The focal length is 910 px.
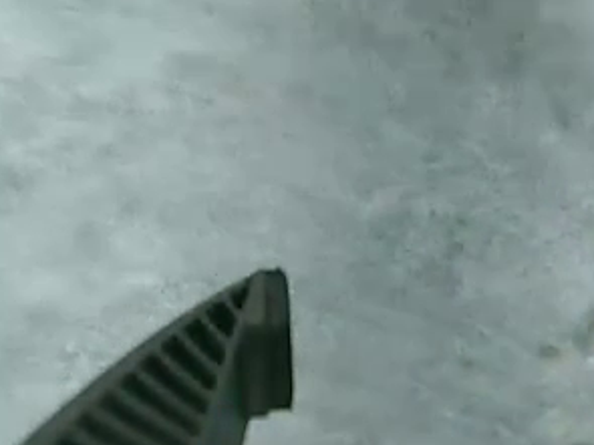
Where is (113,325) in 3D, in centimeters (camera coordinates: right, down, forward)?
(-4.8, 2.7, 24.6)

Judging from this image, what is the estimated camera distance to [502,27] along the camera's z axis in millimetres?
243

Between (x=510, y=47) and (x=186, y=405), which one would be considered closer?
(x=186, y=405)

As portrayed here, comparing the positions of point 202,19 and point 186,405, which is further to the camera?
point 202,19

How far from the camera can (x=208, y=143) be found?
0.808 ft

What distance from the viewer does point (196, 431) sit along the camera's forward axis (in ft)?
0.335

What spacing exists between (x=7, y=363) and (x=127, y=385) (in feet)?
0.499

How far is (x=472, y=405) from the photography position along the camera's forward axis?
0.785ft

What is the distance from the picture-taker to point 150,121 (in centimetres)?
24.8

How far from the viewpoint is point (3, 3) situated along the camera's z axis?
25.1cm

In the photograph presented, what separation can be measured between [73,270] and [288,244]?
2.27 inches

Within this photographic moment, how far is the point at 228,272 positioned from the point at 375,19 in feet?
0.261

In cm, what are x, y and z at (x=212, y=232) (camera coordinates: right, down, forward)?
(-2.3, 0.3, 24.5)

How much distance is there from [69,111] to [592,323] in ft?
0.495

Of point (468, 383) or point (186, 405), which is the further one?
point (468, 383)

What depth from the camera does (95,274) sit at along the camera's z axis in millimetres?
247

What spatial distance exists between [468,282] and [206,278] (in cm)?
6.9

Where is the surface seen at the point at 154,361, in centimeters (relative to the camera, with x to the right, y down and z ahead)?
(-1.7, 1.6, 11.1)

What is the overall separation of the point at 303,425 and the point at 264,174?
2.62 inches

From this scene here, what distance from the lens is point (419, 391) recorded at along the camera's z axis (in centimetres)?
24.0

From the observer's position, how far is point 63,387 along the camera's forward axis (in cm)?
24.6
